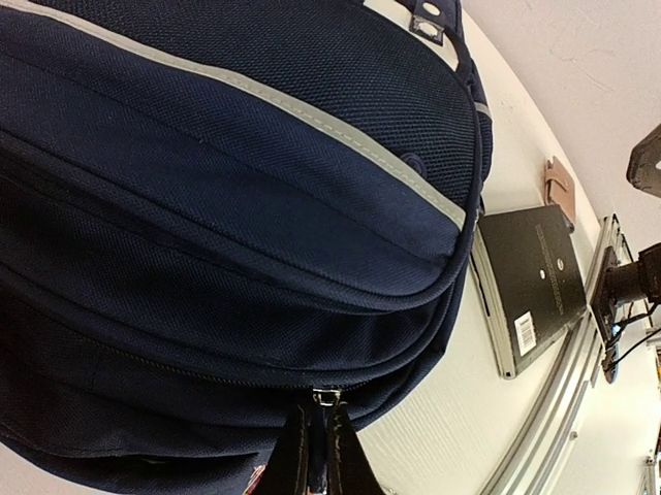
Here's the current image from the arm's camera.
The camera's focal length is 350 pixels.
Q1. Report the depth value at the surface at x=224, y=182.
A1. approximately 9.1 cm

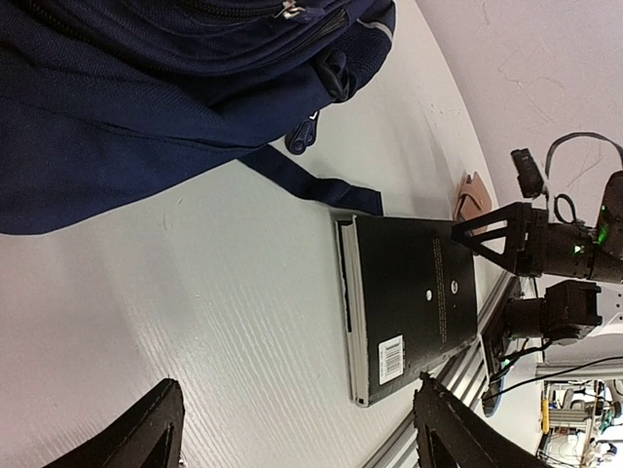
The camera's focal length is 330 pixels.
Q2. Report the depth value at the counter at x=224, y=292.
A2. approximately 19.5 cm

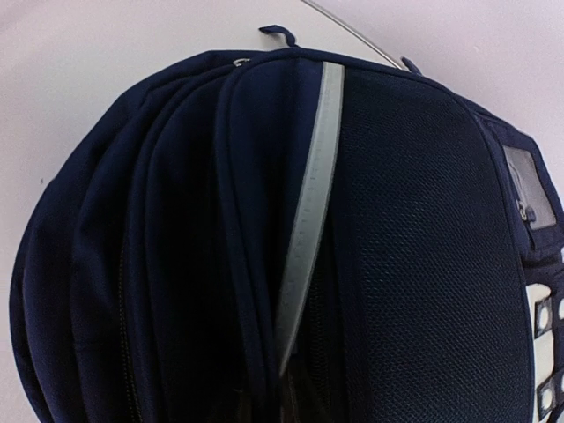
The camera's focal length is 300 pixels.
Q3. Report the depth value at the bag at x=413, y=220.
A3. approximately 11.7 cm

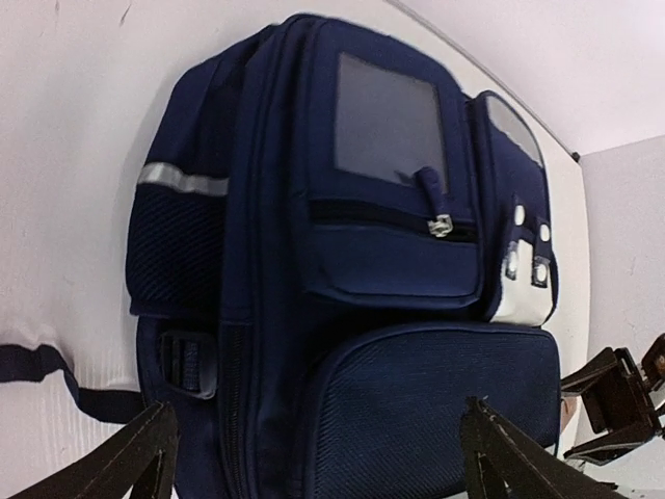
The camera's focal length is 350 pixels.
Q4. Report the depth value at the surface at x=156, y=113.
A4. approximately 23.2 cm

